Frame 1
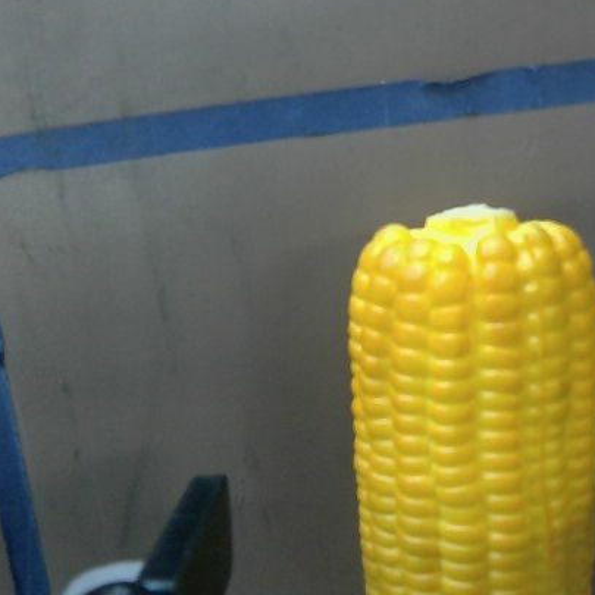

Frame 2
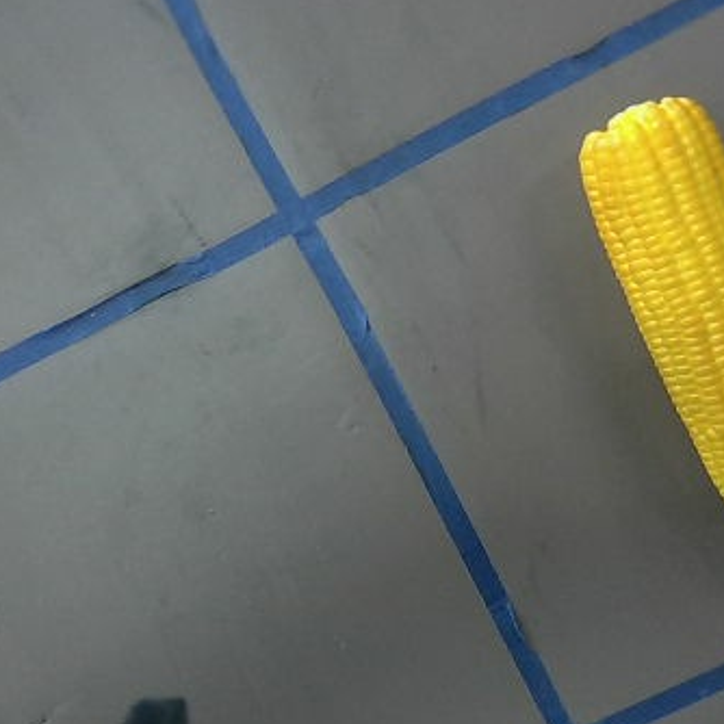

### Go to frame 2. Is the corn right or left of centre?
right

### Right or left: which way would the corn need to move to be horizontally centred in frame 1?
left

